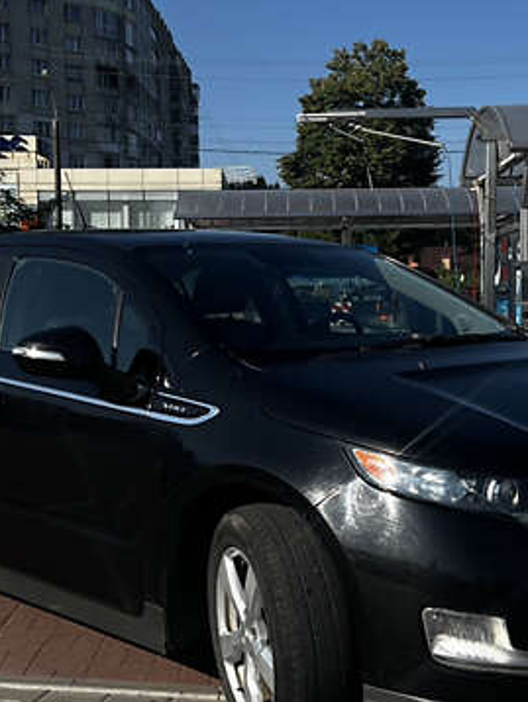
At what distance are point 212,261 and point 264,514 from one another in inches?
47.9

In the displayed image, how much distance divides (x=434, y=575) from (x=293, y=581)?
0.39 metres

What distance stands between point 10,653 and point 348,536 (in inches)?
78.1

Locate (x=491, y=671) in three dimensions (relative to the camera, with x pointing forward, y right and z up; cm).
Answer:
(304, 56, -78)

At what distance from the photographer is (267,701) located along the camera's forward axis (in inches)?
136

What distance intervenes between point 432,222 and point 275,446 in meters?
37.1

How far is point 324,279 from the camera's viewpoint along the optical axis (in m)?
4.44

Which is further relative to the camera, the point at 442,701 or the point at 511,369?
the point at 511,369

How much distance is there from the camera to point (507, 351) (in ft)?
13.7

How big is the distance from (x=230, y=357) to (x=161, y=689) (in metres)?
1.24

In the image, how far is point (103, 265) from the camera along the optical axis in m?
4.26

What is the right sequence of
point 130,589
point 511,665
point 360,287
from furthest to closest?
1. point 360,287
2. point 130,589
3. point 511,665

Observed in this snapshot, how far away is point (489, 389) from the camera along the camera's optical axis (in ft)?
11.9

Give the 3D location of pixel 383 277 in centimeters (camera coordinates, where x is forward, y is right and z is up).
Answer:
(474, 45, 28)

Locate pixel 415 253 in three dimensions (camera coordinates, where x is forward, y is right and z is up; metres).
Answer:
(61.43, 7.40, 4.74)

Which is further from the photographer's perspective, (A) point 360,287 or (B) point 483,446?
(A) point 360,287

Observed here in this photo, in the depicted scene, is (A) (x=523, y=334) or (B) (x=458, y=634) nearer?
(B) (x=458, y=634)

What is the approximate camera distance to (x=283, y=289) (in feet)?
14.0

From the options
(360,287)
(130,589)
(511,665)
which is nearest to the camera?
(511,665)

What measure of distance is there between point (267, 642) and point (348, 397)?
2.29 feet

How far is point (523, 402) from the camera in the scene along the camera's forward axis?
3515mm

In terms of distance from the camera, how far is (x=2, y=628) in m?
4.99

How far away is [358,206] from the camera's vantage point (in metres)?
39.5
